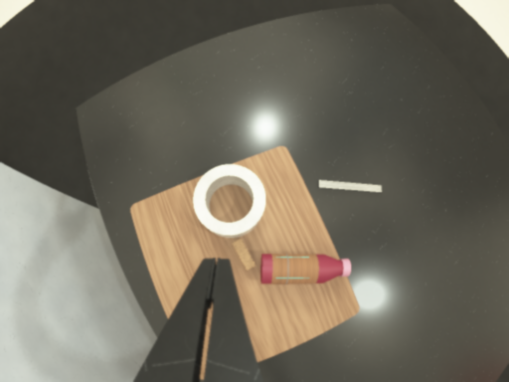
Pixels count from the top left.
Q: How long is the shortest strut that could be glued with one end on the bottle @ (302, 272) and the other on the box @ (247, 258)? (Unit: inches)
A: 0.3 inches
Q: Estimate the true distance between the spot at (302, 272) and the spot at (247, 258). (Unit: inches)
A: 3.6 inches
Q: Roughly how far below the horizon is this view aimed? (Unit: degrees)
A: 74 deg
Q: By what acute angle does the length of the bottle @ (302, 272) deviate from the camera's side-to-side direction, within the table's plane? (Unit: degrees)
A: 2 deg
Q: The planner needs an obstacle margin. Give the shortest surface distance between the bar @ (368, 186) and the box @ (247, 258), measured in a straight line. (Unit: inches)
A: 6.6 inches
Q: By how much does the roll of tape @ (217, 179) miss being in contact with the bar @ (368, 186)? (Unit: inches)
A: 4.1 inches
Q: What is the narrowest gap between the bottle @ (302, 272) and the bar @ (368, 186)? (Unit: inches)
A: 4.8 inches
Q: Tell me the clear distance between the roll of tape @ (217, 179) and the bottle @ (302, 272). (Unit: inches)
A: 1.6 inches
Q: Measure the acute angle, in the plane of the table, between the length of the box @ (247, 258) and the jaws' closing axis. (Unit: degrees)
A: 62 deg
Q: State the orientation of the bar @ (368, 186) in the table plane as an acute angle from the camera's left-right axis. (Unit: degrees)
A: 4 deg
